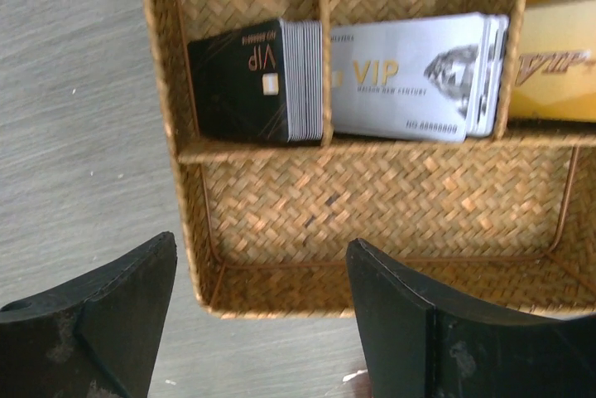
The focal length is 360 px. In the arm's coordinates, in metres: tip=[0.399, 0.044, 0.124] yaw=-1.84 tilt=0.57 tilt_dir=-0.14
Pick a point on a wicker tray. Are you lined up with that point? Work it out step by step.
Wicker tray: at (488, 211)
Spot straight below the gripper: (276, 176)
Offset right in the image ≈ 0.151 m
Offset up in the image ≈ -0.022 m
Image right, in the arm's axes = (cos(yaw), sin(yaw)) = (cos(-1.84), sin(-1.84)) = (-0.266, -0.964)
Image up, in the arm's axes = (-sin(yaw), cos(yaw)) = (0.964, -0.266)
Move = offset right · image right + offset up · image up = 0.151 · (-0.266, -0.964) + (-0.022) · (0.964, -0.266) = (-0.061, -0.140) m
Target = tip + move = (0.399, 0.044) + (-0.061, -0.140) = (0.338, -0.096) m
Length of the move = √((-0.061)² + (-0.140)²) = 0.153 m
Lined up (within 0.02 m)? 0.153 ≥ 0.02, so no
